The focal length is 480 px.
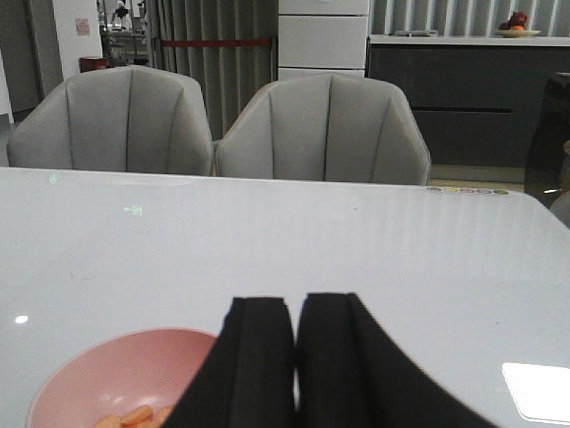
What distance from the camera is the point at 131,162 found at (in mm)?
1214

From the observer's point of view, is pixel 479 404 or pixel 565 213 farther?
pixel 565 213

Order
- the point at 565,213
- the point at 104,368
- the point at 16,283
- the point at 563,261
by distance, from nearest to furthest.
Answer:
the point at 104,368
the point at 16,283
the point at 563,261
the point at 565,213

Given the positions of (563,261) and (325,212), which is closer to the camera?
(563,261)

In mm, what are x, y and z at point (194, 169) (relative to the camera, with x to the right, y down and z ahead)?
(-206, -101, 1096)

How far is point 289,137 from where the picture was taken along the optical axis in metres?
1.140

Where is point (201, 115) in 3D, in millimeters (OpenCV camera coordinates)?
(-195, -230, 1125)

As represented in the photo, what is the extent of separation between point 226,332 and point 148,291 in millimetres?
446

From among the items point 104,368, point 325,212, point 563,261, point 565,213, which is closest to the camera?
point 104,368

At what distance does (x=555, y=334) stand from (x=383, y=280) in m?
0.172

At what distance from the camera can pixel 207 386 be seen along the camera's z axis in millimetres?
82

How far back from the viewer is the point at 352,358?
0.096m

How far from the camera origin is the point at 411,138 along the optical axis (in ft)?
3.324

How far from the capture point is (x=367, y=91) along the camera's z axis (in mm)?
1111

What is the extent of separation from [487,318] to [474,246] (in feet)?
0.556

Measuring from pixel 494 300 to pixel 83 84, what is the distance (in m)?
1.054

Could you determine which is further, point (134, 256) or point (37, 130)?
point (37, 130)

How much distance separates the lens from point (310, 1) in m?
2.862

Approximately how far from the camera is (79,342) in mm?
441

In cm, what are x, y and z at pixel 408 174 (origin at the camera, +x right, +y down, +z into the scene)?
(26.0, -8.3, 101.6)

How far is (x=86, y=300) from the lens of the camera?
1.662 feet

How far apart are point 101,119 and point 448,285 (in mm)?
958

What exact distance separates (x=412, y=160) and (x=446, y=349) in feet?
2.060
